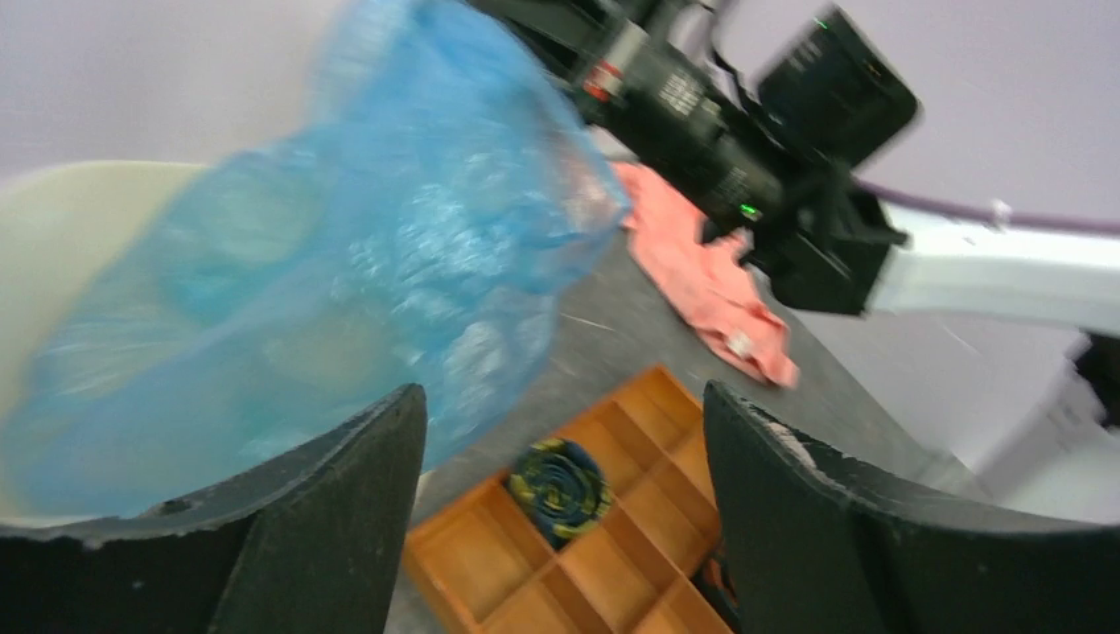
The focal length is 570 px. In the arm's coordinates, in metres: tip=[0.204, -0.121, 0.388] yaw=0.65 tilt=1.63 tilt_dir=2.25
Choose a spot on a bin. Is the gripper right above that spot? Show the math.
Bin: pixel (53, 252)
Where the gripper would land: below the picture
Offset right in the picture ~ -0.226 m
Offset up in the picture ~ 0.136 m
Picture right, in the arm's axes = (cos(yaw), sin(yaw)) = (cos(0.65), sin(0.65)) = (0.796, 0.605)
Picture up, in the arm's axes = (-sin(yaw), cos(yaw)) = (-0.605, 0.796)
Move = offset right * picture right + offset up * picture up = -0.226 * (0.796, 0.605) + 0.136 * (-0.605, 0.796) = (-0.262, -0.028) m
New position = tip + move = (0.204, -0.121) + (-0.262, -0.028) = (-0.058, -0.149) m
Length of the move = sqrt((-0.262)**2 + (-0.028)**2) = 0.263 m
Lined up (within 0.02 m)? 0.263 >= 0.02, so no
